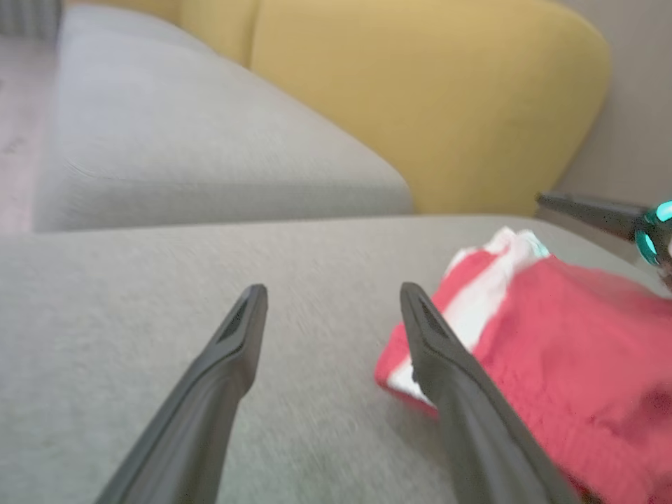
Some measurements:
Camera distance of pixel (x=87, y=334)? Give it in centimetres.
Estimated at 15.0 cm.
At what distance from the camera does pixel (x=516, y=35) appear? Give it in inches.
21.8 in, roughly.
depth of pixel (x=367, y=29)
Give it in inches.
31.5 in, roughly.
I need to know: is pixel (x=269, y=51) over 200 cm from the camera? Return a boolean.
false
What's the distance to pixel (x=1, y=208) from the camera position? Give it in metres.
The depth is 0.764 m.
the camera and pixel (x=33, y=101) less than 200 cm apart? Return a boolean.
true
